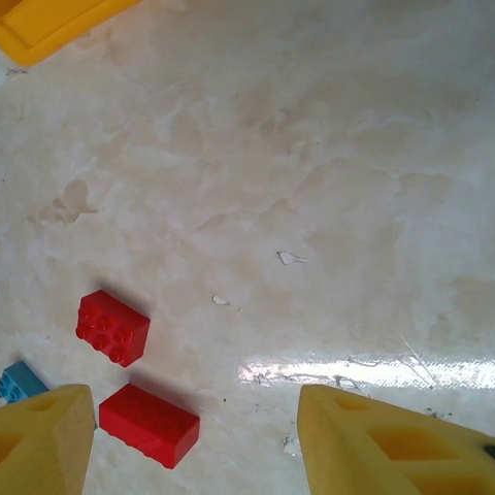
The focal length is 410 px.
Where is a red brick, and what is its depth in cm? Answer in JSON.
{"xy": [149, 424], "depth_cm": 26.3}
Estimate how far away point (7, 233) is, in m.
0.343
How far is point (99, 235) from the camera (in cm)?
28.4
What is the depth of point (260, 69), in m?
0.198
